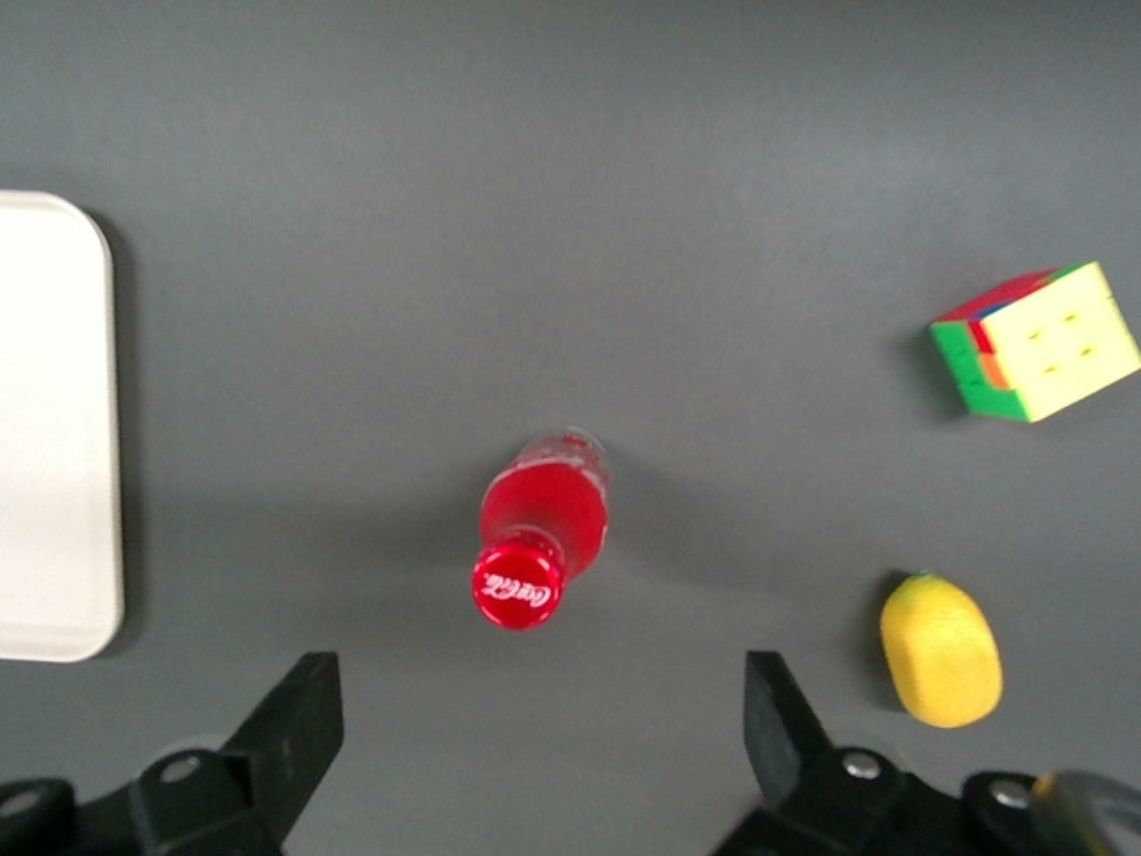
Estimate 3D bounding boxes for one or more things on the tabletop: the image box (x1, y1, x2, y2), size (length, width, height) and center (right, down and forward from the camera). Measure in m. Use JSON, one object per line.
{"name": "red bottle", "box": [472, 430, 608, 630], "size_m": [0.048, 0.047, 0.173], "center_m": [-0.008, 0.031, 0.307]}
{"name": "yellow lemon", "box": [881, 572, 1002, 728], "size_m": [0.074, 0.050, 0.051], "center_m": [0.194, 0.117, 0.370]}

